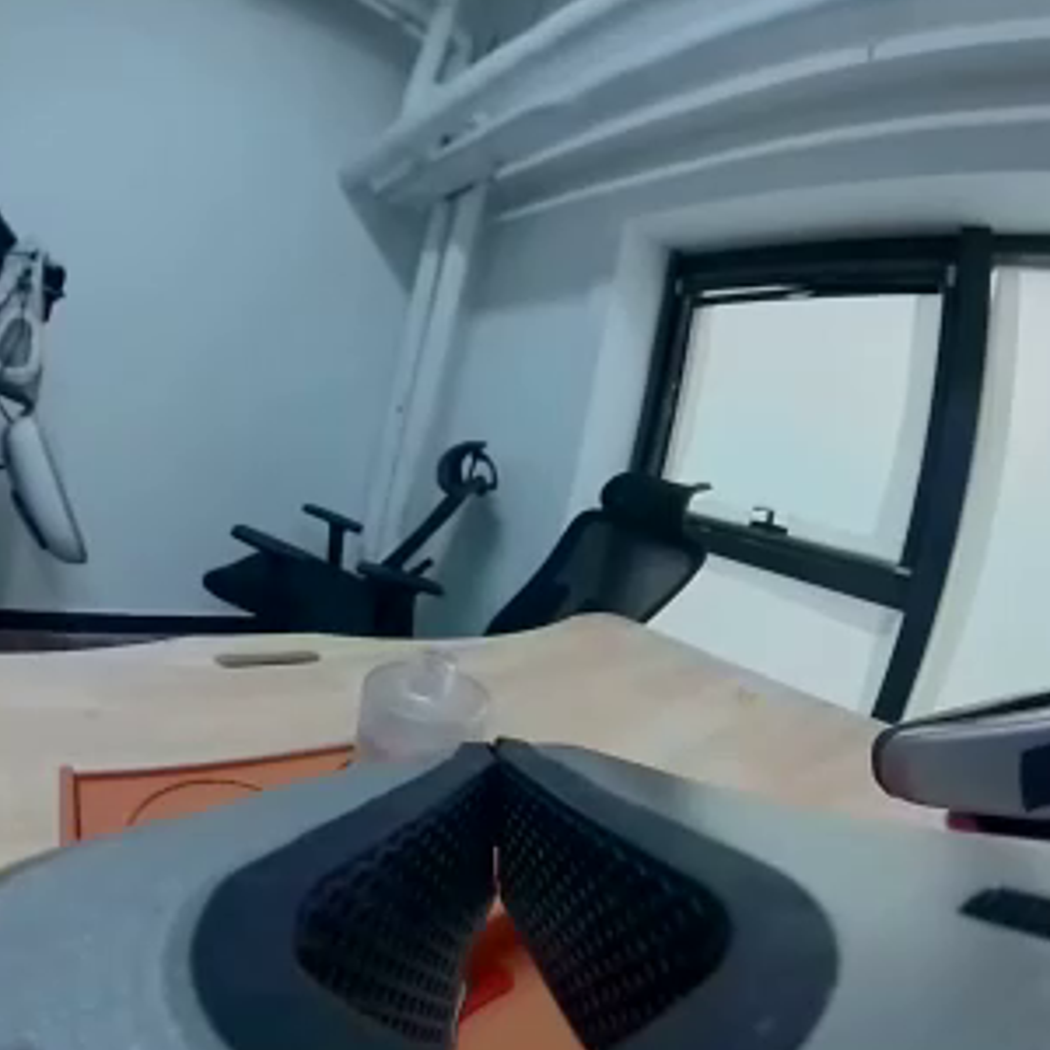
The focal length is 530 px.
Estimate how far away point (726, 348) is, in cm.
153.4
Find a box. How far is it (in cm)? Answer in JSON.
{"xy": [180, 799], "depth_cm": 22.0}
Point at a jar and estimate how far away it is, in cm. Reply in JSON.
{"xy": [425, 708], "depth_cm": 23.8}
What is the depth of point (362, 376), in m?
2.194
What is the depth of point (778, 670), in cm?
126.9
